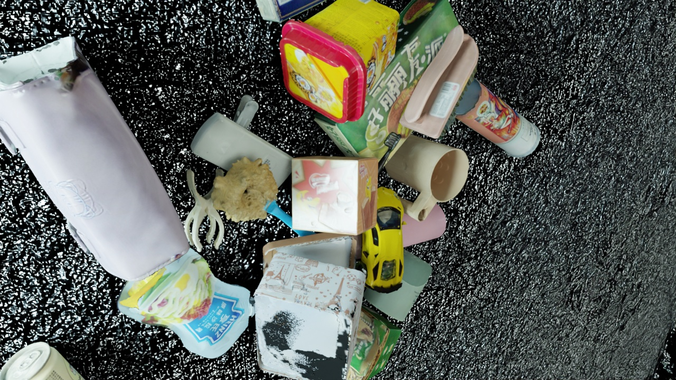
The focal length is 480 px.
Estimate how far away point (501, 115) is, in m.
0.811
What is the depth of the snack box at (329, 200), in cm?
63.8
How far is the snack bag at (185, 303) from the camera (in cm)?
63.4
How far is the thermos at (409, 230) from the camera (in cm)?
78.3
